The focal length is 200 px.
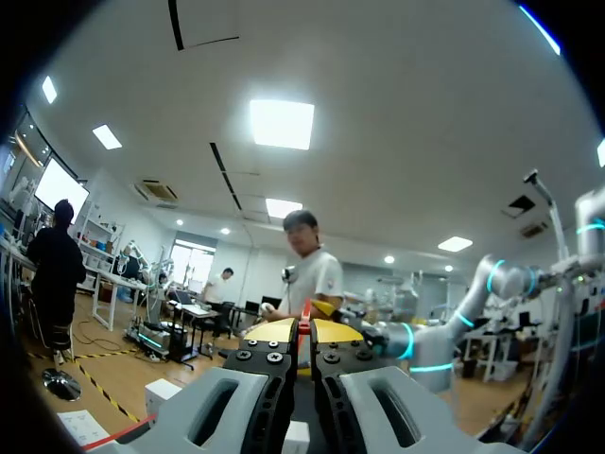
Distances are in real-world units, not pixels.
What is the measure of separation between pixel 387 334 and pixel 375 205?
107.89 inches

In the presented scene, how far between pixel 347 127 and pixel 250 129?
977 millimetres

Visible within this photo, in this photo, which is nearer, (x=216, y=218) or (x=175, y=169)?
(x=175, y=169)

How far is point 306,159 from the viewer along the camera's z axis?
221.0 centimetres

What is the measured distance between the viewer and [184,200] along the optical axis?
3.519 metres

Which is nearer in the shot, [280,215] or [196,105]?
[196,105]

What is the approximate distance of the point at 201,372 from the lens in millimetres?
1742

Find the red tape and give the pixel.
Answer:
(304, 320)

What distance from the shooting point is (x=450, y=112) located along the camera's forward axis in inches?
47.01

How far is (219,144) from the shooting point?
2.048m

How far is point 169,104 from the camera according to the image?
4.612 feet

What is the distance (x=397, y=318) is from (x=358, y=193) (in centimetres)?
173.2

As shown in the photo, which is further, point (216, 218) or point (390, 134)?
point (216, 218)

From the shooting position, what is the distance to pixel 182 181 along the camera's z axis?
2.834 metres

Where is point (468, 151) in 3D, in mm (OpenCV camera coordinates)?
(1763, -897, 1520)

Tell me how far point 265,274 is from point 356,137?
13.052 ft

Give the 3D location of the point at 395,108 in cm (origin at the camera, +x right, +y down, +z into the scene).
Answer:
(77.0, -109.2, 137.0)

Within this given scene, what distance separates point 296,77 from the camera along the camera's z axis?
1241mm
